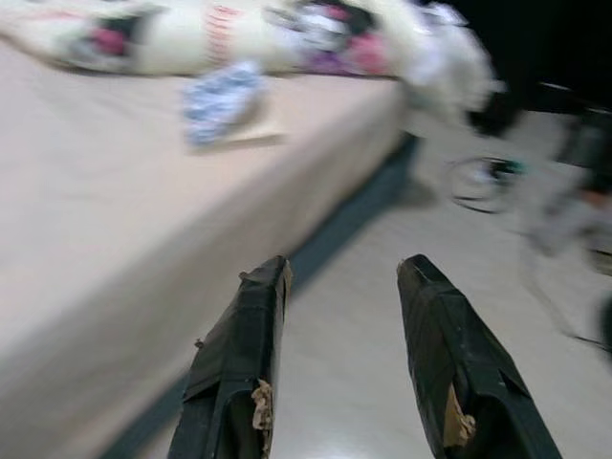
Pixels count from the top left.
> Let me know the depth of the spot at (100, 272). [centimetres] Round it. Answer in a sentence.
The spot at (100, 272) is at a depth of 45 cm.
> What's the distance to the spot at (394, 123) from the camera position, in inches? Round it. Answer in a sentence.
Relative to the camera, the spot at (394, 123) sits at a depth of 32 in.
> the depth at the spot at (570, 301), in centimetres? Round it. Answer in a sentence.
The distance between the lens and the spot at (570, 301) is 92 cm.
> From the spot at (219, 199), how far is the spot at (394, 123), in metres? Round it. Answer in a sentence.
In the real scene, the spot at (219, 199) and the spot at (394, 123) are separated by 0.45 m, point to point.
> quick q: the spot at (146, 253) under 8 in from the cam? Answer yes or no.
no
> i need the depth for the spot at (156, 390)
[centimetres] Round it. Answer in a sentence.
Measured from the camera, the spot at (156, 390) is 59 cm away.
